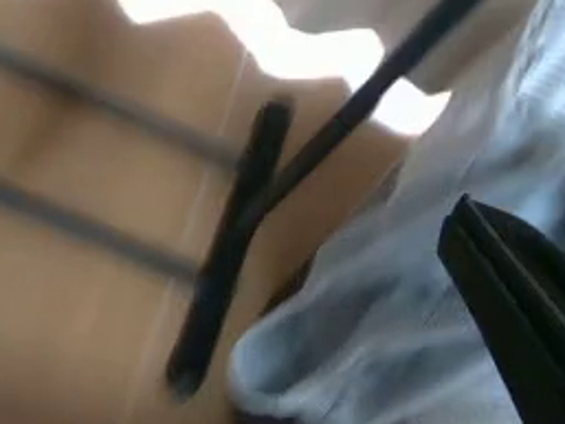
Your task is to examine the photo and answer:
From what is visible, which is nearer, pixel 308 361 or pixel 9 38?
pixel 308 361

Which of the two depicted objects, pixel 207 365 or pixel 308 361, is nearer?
pixel 308 361

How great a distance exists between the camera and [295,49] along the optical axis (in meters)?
0.873

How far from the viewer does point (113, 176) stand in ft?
2.443

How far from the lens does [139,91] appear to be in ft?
2.566

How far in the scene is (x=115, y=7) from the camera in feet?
2.610

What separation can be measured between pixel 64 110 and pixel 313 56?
31.0 centimetres

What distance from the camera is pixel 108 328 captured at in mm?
710

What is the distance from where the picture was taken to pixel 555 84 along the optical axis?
22.71 inches

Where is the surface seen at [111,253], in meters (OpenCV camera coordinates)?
(-0.181, 0.043, 0.731)

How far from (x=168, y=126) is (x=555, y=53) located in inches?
15.32

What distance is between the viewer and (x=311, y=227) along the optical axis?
833 mm

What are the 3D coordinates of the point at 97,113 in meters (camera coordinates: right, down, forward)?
(-0.201, -0.109, 0.755)

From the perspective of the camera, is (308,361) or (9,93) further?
(9,93)

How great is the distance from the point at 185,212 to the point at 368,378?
39.6 cm

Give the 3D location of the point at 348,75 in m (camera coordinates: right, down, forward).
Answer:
(0.075, -0.165, 0.902)

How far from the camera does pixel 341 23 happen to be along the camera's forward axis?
34.35 inches

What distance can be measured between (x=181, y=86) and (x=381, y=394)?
1.587 feet

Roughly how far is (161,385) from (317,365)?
1.078 ft

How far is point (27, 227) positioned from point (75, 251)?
0.184ft

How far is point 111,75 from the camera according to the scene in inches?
30.36
